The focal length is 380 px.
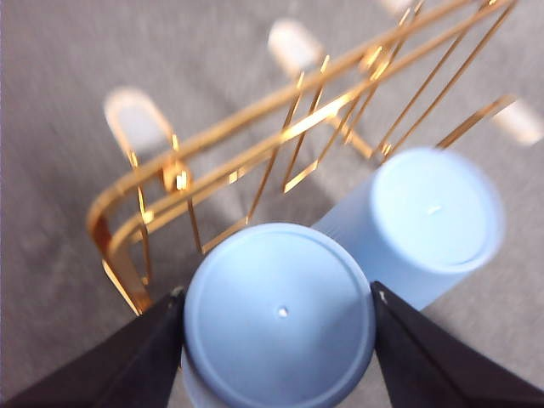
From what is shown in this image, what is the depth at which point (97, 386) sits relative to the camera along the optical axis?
0.241 ft

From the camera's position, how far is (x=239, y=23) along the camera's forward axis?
0.40 meters

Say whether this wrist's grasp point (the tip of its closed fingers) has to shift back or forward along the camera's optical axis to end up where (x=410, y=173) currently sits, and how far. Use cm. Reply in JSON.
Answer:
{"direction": "forward", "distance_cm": 4.4}

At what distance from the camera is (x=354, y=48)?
414 mm

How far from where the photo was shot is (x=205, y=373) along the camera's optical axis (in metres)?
0.10

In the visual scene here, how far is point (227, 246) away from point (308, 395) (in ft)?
0.15

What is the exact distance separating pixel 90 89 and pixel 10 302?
179 millimetres

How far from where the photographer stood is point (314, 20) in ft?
1.37

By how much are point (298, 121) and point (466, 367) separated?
303mm

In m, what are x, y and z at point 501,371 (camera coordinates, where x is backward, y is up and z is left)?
(-0.075, -0.032, -0.043)

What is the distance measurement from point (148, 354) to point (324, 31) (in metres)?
0.40

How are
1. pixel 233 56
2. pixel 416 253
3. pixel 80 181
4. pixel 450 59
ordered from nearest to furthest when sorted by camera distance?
1. pixel 416 253
2. pixel 80 181
3. pixel 233 56
4. pixel 450 59

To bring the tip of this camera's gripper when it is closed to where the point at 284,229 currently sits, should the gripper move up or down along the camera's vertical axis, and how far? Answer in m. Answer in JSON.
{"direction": "up", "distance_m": 0.022}

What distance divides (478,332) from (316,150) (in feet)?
0.65

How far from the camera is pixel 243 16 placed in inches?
15.77

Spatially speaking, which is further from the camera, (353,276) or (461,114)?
(461,114)

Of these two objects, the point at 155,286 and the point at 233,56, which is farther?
the point at 233,56

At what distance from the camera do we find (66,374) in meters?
0.08

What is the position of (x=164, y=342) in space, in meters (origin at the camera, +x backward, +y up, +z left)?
(-0.101, -0.036, 0.030)

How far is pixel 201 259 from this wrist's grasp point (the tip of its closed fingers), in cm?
17.3

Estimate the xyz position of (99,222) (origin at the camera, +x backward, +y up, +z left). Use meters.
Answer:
(-0.110, -0.005, 0.051)

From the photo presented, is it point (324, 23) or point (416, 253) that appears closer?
point (416, 253)

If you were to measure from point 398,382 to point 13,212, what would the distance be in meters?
0.28

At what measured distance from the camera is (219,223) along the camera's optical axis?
0.30 meters

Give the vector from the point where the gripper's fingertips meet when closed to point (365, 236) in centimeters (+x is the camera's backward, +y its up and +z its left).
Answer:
(-3.9, 1.6, -3.6)

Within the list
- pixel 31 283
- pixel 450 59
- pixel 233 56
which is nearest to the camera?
pixel 31 283

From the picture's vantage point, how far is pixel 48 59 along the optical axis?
331mm
